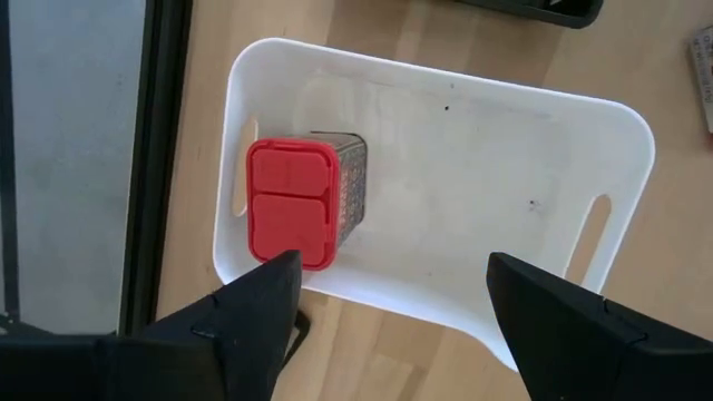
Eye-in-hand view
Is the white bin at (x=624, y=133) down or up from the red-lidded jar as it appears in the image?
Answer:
up
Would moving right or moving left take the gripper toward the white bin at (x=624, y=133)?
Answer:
right
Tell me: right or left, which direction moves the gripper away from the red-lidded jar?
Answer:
right
